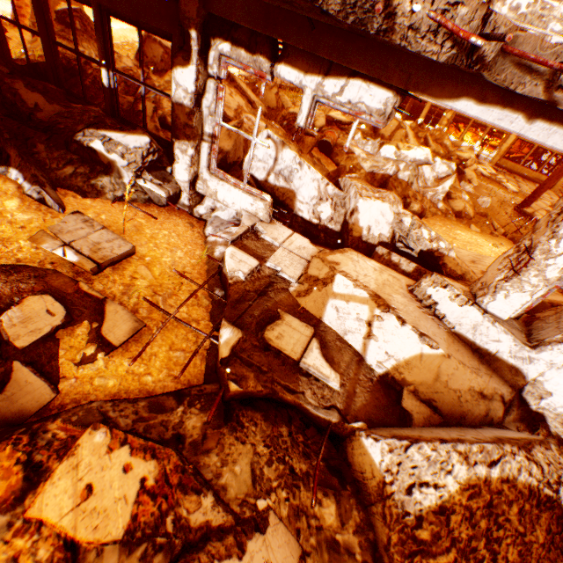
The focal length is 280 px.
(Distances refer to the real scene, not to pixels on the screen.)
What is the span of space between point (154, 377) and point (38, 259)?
1989 mm

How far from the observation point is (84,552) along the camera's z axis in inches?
68.2

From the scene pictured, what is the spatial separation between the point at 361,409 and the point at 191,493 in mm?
1729

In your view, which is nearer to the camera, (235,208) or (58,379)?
(58,379)

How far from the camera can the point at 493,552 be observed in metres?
2.06

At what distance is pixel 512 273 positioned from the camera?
3.38 meters

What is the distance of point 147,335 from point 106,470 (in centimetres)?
159

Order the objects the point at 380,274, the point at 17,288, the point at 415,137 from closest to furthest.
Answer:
the point at 17,288
the point at 380,274
the point at 415,137

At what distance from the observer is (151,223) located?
454 centimetres

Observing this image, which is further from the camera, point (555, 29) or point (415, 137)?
point (415, 137)

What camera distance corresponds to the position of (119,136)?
4234 mm

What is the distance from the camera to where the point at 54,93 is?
5.12 metres

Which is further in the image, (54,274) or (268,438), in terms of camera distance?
(54,274)

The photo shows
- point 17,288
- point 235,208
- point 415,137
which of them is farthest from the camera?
point 415,137

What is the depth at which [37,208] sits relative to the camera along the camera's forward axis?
3777 millimetres

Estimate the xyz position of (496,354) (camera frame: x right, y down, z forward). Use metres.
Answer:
(2.60, 0.88, 3.40)

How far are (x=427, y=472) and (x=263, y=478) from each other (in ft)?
4.29

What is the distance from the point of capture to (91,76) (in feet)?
18.2

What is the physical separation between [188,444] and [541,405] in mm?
3941

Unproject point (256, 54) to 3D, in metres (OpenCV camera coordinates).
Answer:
(-0.31, -2.80, 3.48)

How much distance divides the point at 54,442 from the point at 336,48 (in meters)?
4.44

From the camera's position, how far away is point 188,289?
162 inches

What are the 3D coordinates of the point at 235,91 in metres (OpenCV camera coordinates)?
(-1.41, -5.78, 8.58)
